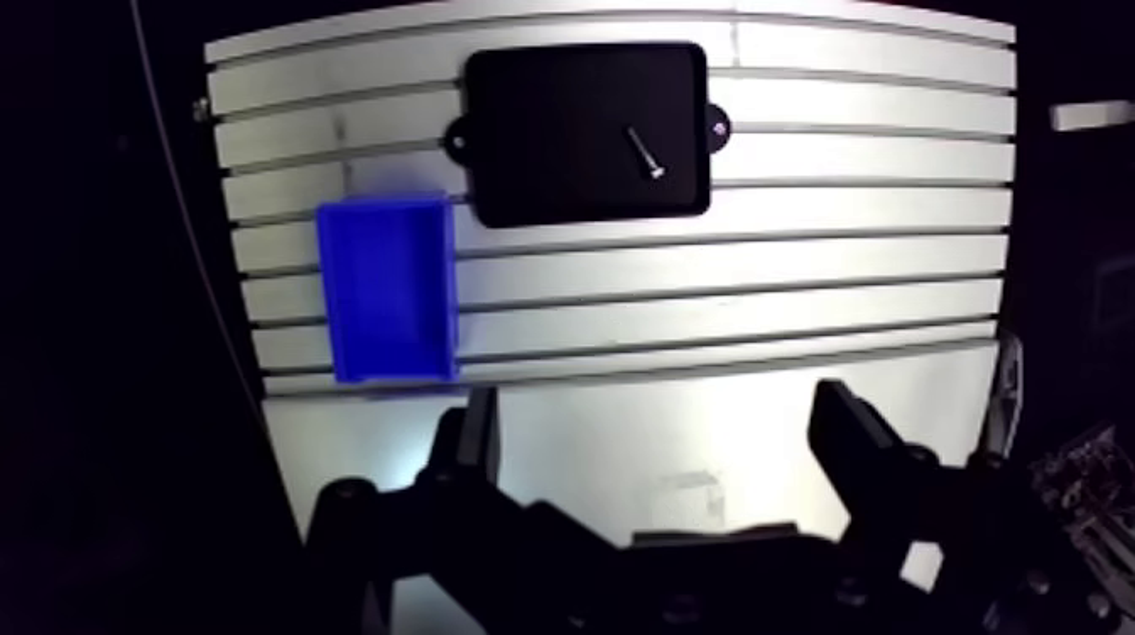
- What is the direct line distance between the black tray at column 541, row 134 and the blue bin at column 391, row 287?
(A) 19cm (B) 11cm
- A
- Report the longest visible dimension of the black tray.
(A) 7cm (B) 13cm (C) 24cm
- C
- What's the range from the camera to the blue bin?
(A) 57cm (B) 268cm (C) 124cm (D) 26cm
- A
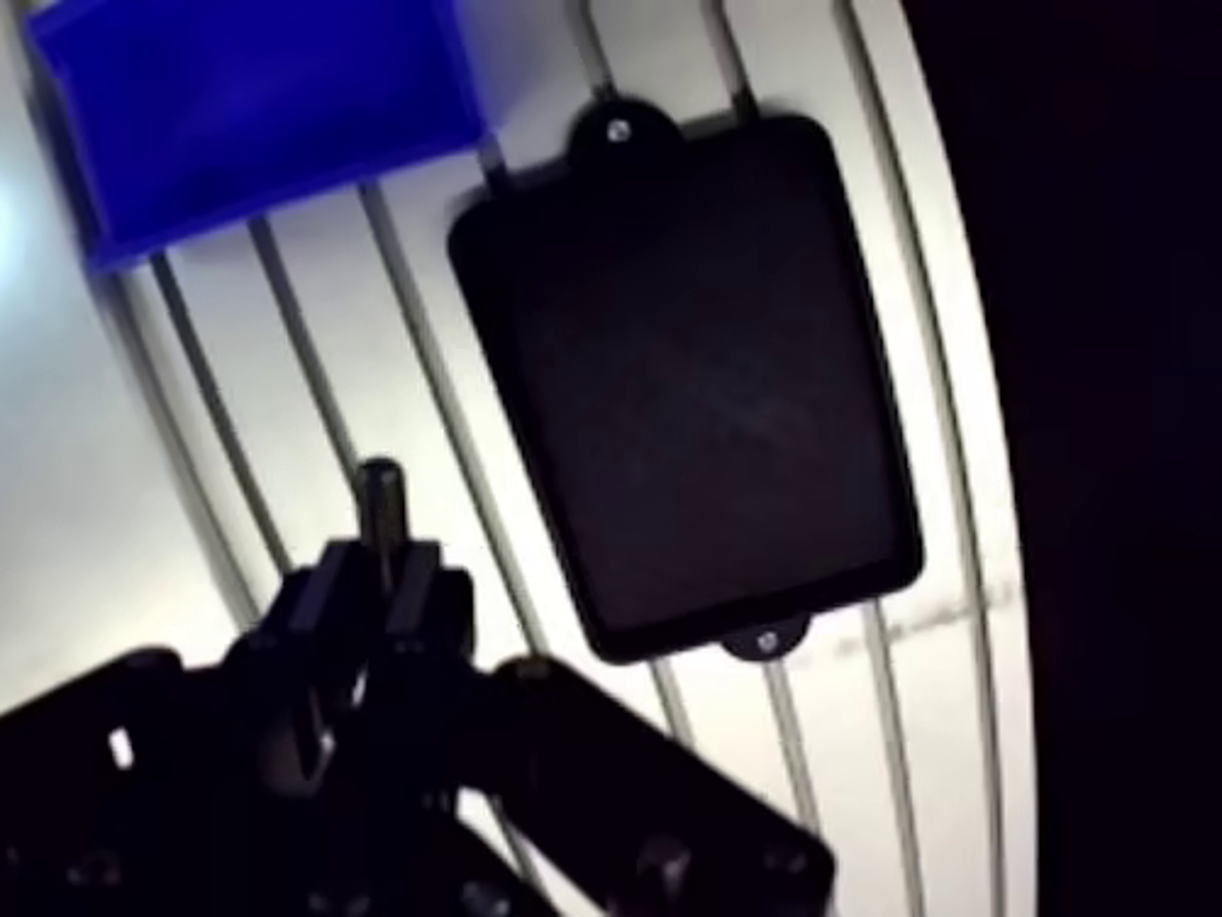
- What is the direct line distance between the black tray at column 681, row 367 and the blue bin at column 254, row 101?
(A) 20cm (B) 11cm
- A
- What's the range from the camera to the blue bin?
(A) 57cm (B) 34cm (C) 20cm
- B
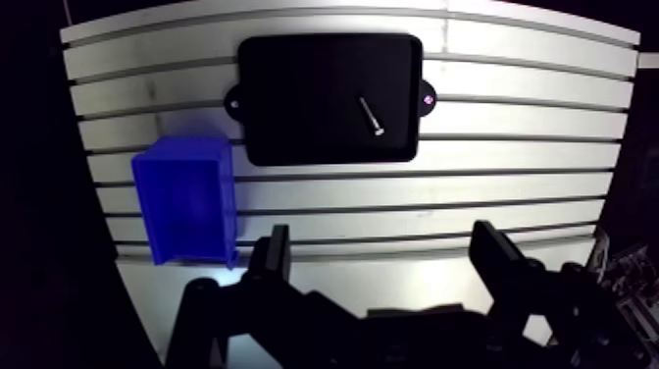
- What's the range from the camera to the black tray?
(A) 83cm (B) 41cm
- B
